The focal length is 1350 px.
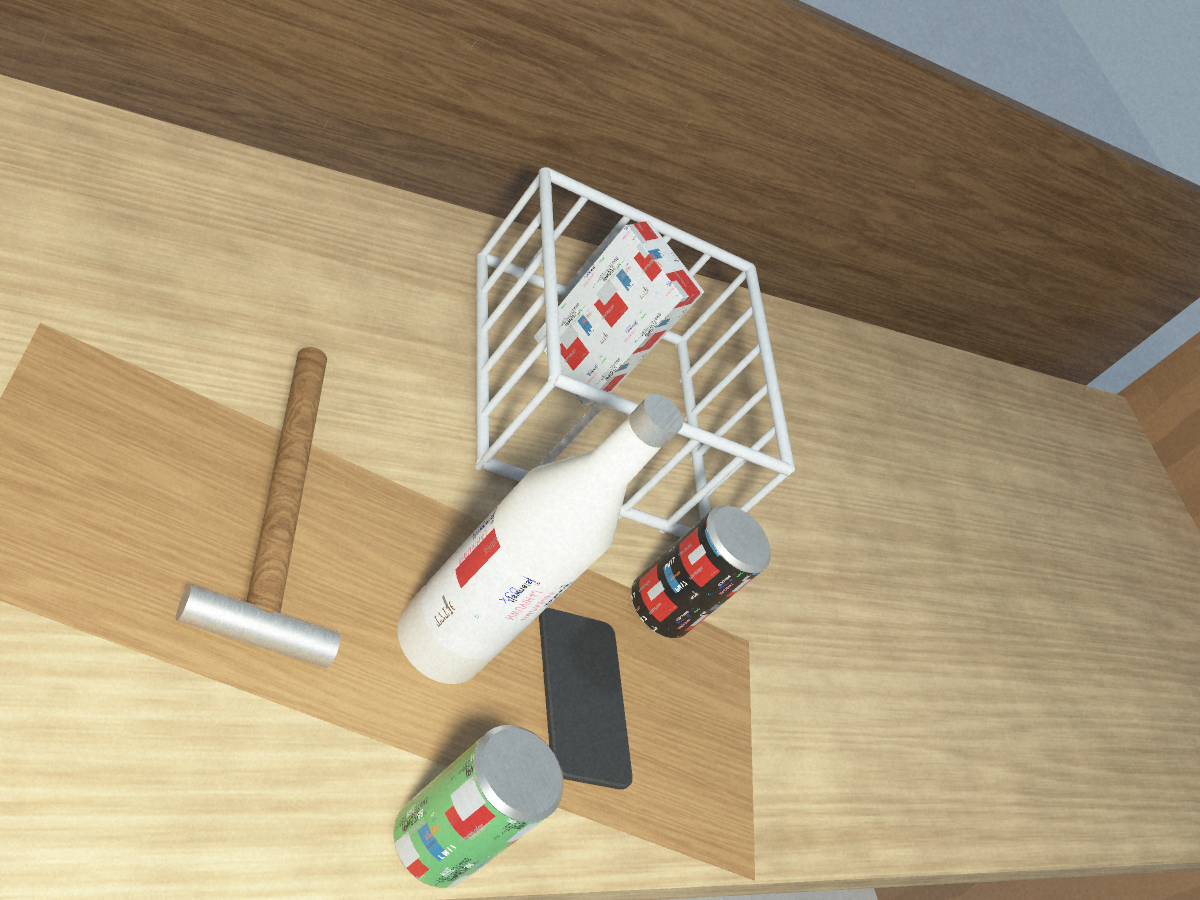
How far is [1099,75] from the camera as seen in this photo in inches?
235.33

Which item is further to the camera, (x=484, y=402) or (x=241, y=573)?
(x=484, y=402)

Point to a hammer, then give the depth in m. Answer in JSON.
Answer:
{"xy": [275, 543], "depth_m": 0.977}

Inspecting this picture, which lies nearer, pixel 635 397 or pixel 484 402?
pixel 484 402

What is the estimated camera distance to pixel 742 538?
1.122 meters

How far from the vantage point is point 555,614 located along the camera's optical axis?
1.113 m

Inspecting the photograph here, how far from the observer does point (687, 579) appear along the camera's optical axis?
1.129 m

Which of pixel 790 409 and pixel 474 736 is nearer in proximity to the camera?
pixel 474 736

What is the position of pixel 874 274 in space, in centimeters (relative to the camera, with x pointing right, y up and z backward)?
(35.7, 22.8, -175.6)

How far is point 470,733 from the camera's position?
1007mm

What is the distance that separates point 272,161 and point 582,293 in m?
0.314

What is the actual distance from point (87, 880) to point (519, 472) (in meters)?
0.509

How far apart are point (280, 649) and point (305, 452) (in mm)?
172

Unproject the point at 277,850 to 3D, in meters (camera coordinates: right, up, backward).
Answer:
(-0.208, -0.258, -0.869)

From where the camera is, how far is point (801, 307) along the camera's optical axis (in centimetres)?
165.3

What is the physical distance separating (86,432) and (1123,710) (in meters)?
1.153

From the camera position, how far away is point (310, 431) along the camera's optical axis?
1.060 m

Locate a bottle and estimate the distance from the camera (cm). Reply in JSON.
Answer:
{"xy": [529, 550], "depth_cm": 90.8}

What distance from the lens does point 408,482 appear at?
112.0cm
